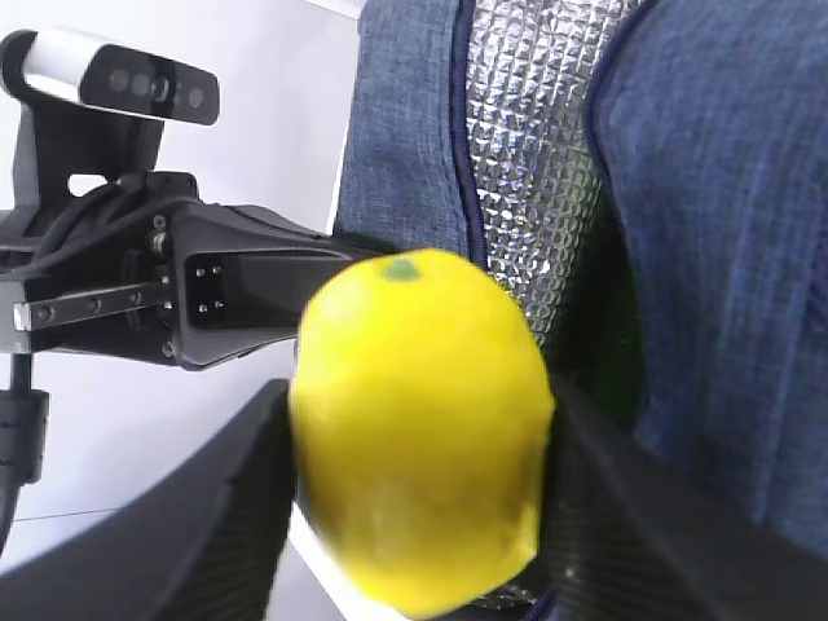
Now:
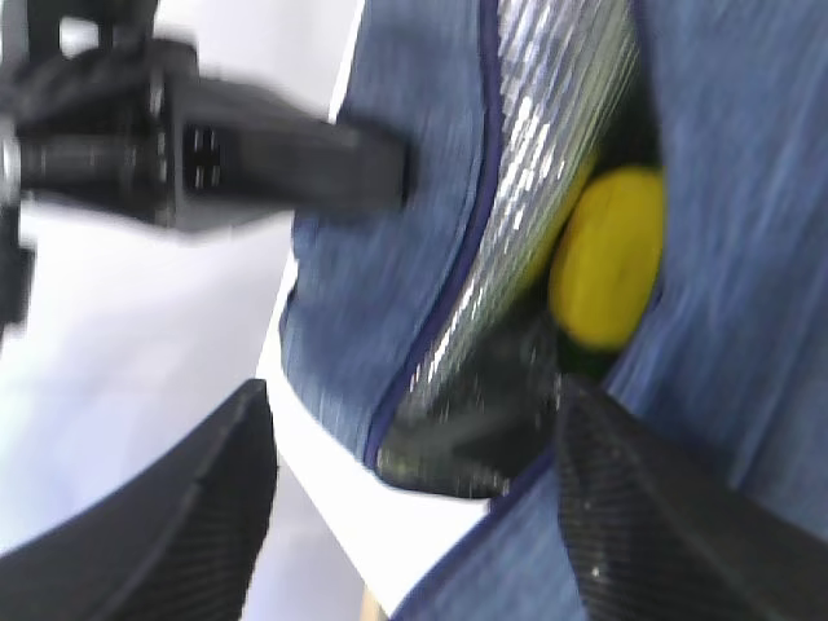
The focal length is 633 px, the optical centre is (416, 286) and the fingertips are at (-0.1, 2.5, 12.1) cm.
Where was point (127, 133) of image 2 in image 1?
[132, 273]
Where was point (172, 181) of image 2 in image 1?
[177, 314]
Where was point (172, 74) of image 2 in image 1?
[173, 211]
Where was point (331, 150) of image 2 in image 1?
[326, 266]
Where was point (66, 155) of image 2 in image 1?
[74, 302]
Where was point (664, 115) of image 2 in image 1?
[627, 231]
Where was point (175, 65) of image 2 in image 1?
[175, 198]
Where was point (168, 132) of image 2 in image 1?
[171, 267]
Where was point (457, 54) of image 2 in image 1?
[435, 171]
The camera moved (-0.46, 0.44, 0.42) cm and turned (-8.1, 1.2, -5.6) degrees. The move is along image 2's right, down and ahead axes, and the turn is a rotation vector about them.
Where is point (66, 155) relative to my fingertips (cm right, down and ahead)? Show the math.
Match in image 1: (74, 302)
Lens distortion: small, but the parallax is too slight for a reliable depth
Depth by eye ≈ 16.1 cm
Right of the camera = (x − centre x) × depth ÷ focal length = (66 − 416) × 16.1 ÷ 633 = -8.9 cm
Down from the camera = (y − centre y) × depth ÷ focal length = (155 − 286) × 16.1 ÷ 633 = -3.3 cm
Offset = (right, down, depth) − fingertips = (-8.9, -3.3, 16.1) − (-0.1, 2.5, 12.1) = (-8.8, -5.8, 4.0) cm
Between the fingers? no
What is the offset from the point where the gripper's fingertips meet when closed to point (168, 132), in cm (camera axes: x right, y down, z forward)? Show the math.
Match in image 1: (171, 267)
Lens distortion: small, but the parallax is too slight for a reliable depth
Depth by eye ≈ 18.3 cm
Right of the camera = (x − centre x) × depth ÷ focal length = (168 − 416) × 18.3 ÷ 633 = -7.2 cm
Down from the camera = (y − centre y) × depth ÷ focal length = (132 − 286) × 18.3 ÷ 633 = -4.5 cm
Offset = (right, down, depth) − fingertips = (-7.2, -4.5, 18.3) − (-0.1, 2.5, 12.1) = (-7.1, -7.0, 6.2) cm
Between the fingers? no
